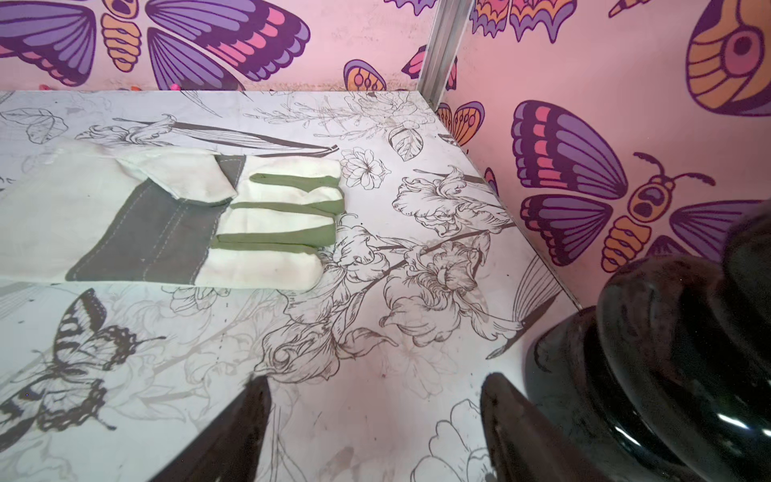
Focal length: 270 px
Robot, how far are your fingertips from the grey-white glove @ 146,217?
229 mm

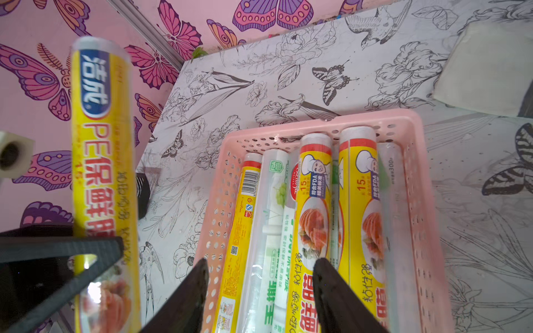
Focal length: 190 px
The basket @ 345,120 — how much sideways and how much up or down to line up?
right 99 mm and up 31 mm

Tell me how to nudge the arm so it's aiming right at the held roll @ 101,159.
left 113 mm and up 32 mm

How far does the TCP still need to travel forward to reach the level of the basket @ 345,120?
160 mm

